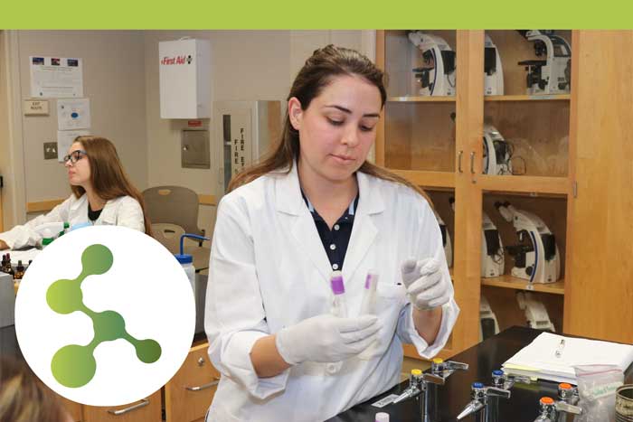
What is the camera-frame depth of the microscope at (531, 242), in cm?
311.9
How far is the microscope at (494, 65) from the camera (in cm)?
312.5
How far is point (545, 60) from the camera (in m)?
3.041
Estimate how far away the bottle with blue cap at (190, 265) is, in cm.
219.7
